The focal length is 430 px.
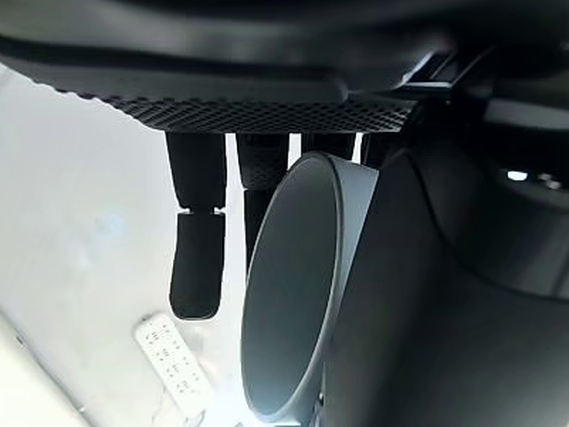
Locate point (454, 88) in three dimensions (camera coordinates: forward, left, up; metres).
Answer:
(0.061, -0.024, 0.018)

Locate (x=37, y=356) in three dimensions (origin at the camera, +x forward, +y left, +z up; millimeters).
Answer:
(687, 385, -223)

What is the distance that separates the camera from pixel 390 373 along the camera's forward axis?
0.220ft

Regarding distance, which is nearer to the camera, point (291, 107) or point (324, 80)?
point (324, 80)

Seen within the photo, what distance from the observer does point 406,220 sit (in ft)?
0.207

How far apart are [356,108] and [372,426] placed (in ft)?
0.196

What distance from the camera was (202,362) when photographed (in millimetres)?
834

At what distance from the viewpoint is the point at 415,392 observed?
66 mm

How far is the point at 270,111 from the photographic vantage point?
0.296 ft

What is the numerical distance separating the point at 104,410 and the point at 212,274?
0.724m

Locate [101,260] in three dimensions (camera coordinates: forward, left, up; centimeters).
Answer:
(74.8, 31.3, -8.0)

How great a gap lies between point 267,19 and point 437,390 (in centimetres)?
5.8

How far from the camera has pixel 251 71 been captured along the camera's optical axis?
6.0 centimetres

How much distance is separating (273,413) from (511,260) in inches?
3.81

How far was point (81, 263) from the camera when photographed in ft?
2.394

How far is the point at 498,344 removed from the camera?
5.9 cm

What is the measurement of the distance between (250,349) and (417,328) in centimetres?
10.7

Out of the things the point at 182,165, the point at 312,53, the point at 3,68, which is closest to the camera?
the point at 312,53

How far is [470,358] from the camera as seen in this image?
61 millimetres

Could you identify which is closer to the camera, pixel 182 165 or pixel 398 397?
pixel 398 397

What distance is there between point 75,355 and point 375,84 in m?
0.792

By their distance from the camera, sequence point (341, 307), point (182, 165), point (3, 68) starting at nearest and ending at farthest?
point (341, 307)
point (182, 165)
point (3, 68)

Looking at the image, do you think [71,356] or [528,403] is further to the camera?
[71,356]
